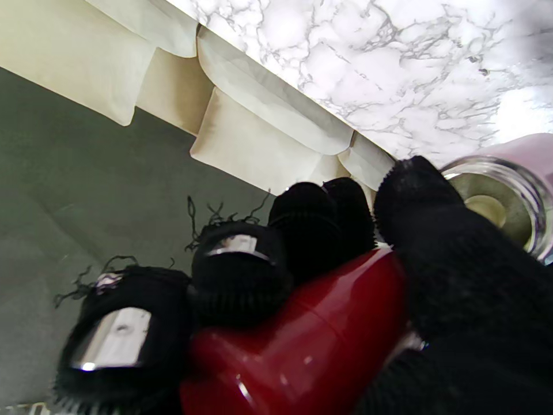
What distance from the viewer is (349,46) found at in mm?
391

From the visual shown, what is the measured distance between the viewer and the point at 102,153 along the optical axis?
0.526 metres

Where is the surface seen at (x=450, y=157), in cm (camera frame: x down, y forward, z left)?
(-9.9, 61.2, -34.2)

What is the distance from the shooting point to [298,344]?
2.50 inches

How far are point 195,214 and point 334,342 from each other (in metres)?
0.621

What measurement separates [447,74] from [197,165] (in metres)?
0.461

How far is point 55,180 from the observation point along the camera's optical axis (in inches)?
19.16

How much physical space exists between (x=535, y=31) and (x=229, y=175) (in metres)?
0.543

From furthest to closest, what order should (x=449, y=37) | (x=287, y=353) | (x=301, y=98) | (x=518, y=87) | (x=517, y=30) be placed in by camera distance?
(x=301, y=98) > (x=518, y=87) > (x=449, y=37) > (x=517, y=30) > (x=287, y=353)

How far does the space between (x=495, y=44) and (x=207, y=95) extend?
0.485 m

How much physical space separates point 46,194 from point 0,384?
30.0 centimetres

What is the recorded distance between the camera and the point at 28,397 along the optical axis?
50.6 cm

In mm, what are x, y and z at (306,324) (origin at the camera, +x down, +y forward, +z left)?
(25, 67, -7)

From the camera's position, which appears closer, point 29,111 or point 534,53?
point 534,53

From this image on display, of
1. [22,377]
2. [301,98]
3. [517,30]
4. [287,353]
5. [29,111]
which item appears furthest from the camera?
[301,98]

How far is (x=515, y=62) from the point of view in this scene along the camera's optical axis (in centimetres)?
31.9

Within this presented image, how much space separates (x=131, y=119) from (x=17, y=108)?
0.505 ft

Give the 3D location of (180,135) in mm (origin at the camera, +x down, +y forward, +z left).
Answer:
(-138, 610, 185)

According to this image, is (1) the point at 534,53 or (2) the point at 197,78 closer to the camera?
(1) the point at 534,53

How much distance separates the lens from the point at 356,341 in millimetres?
67

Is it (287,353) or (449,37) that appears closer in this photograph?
(287,353)

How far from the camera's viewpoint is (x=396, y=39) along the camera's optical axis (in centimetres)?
34.9

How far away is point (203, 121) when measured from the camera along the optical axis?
63.4cm
